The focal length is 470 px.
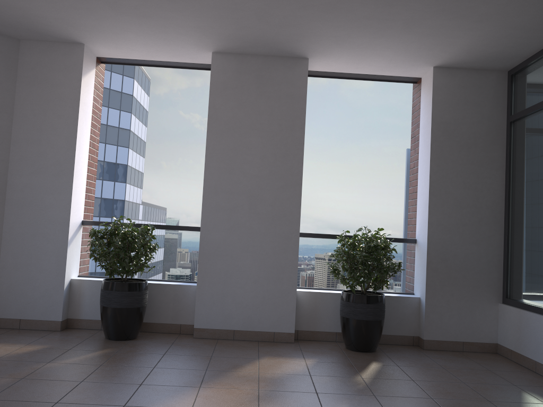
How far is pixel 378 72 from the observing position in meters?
5.17

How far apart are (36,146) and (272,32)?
2.61 m

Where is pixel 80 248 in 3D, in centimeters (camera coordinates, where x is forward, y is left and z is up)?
(501, 204, -48)

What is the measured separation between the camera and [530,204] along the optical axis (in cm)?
441

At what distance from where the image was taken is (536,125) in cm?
438

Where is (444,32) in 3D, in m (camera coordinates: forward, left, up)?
(4.08, -1.50, 1.49)

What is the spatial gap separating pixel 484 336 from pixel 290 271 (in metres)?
2.06

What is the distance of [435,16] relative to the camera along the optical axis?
3802mm

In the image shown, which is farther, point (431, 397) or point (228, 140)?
point (228, 140)

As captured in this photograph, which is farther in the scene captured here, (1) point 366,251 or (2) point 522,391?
(1) point 366,251

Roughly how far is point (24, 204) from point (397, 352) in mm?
3942

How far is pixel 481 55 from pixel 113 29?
3520mm

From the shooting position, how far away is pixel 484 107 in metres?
4.88

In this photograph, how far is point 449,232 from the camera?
4.79 meters

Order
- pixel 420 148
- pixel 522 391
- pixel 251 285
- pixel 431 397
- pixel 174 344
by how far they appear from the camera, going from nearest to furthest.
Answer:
pixel 431 397 < pixel 522 391 < pixel 174 344 < pixel 251 285 < pixel 420 148

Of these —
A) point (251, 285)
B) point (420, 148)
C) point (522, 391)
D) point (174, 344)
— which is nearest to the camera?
point (522, 391)

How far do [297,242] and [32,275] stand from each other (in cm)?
265

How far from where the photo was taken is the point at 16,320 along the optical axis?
462 cm

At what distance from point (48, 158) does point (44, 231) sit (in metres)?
0.73

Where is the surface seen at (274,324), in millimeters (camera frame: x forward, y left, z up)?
(4683, -34, -1207)

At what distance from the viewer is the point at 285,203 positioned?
4760 millimetres

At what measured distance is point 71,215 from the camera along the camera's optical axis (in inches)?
186

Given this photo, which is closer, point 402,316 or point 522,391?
point 522,391
